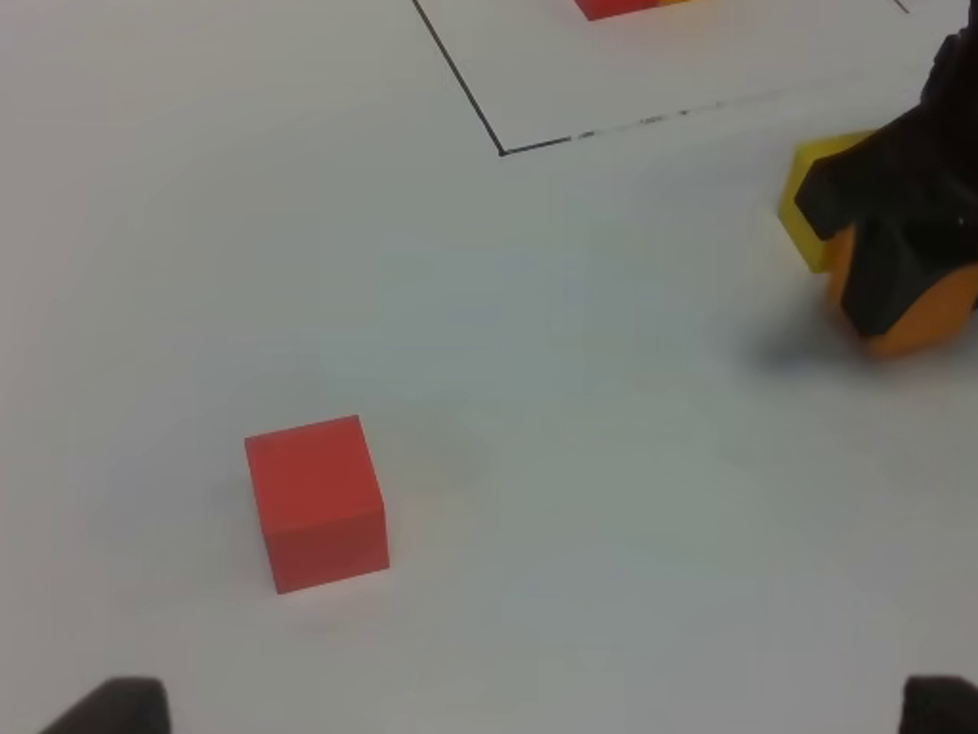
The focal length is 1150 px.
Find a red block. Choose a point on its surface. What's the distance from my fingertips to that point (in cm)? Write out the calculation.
Where the fingertips would meet: at (544, 716), depth ≈ 12.4 cm
Red block: at (314, 473), depth ≈ 38.6 cm
Forward = object depth - fingertip depth = 38.6 - 12.4 = 26.2 cm
Right of the fingertips ≈ -7.0 cm
Down from the fingertips ≈ -1.7 cm
Distance = √(forward² + right² + down²) = √(26.2² + (-7.0)² + (-1.7)²) = 27.2 cm
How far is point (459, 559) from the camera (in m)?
0.41
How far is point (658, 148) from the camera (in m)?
0.55
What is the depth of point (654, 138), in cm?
55.4
